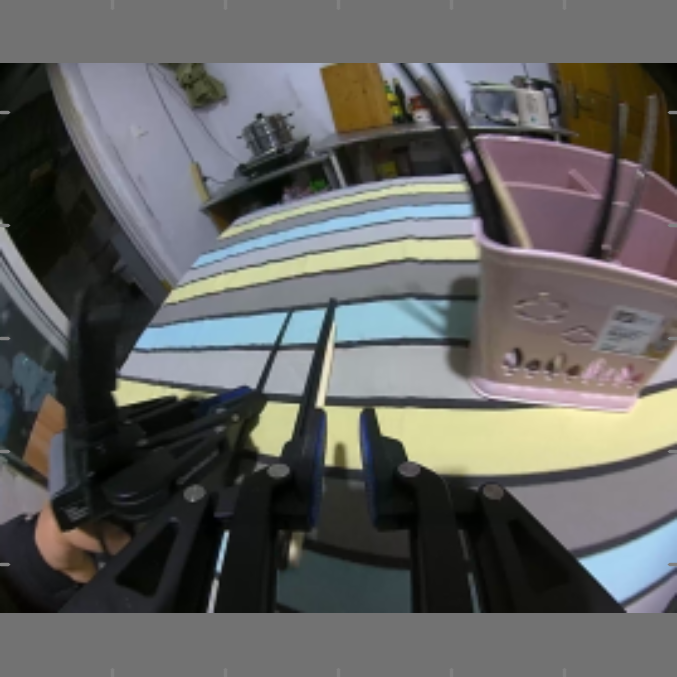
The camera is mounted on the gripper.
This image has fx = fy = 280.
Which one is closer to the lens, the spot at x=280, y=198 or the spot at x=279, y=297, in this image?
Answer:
The spot at x=279, y=297
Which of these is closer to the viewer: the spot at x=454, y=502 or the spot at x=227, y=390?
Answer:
The spot at x=454, y=502
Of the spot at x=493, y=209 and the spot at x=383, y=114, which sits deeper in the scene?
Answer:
The spot at x=383, y=114
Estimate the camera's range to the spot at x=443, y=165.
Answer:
About 1143 mm
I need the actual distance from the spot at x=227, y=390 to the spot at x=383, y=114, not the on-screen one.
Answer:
About 1461 mm
